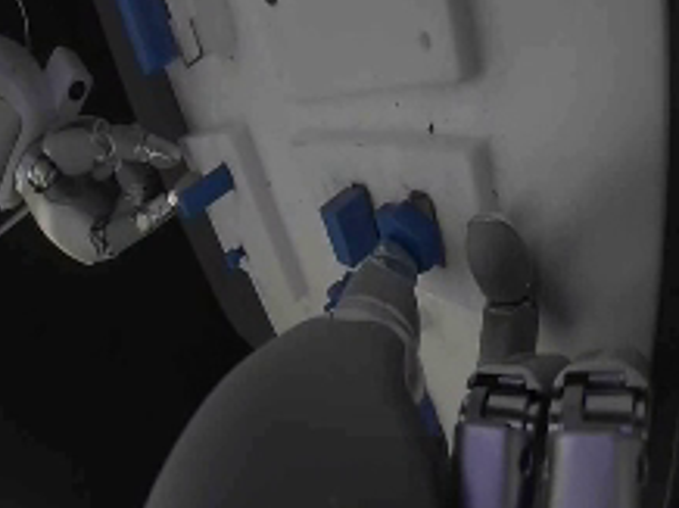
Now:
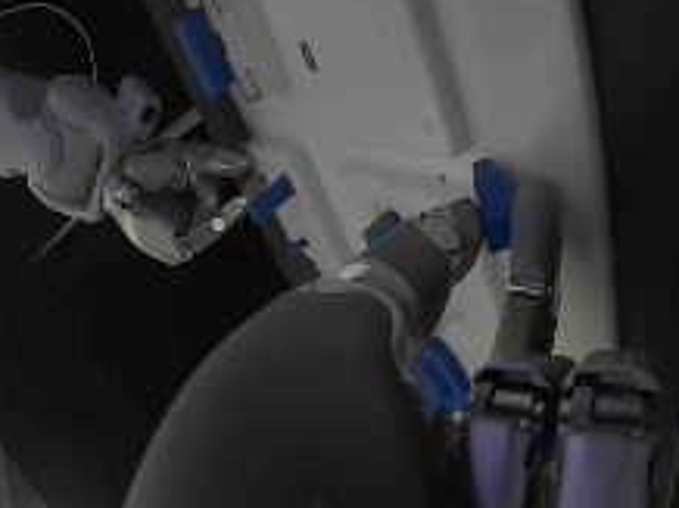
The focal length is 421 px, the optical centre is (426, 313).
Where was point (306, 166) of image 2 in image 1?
[250, 152]
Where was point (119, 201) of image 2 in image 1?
[34, 183]
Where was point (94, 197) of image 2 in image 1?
[7, 176]
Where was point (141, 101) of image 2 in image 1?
[71, 75]
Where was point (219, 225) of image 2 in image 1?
[144, 224]
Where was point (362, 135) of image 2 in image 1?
[328, 82]
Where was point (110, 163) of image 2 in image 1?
[28, 139]
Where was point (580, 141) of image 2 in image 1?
[649, 47]
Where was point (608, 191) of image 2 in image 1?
[671, 125]
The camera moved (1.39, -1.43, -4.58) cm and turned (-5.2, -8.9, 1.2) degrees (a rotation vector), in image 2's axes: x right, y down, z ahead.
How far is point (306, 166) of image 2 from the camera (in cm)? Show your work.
Match in image 1: (250, 152)
Lens distortion: too large to triangulate
Estimated depth ≈ 29.0 cm
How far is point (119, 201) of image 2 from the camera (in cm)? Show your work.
Match in image 1: (34, 183)
Lens distortion: too large to triangulate
Estimated depth ≈ 31.6 cm
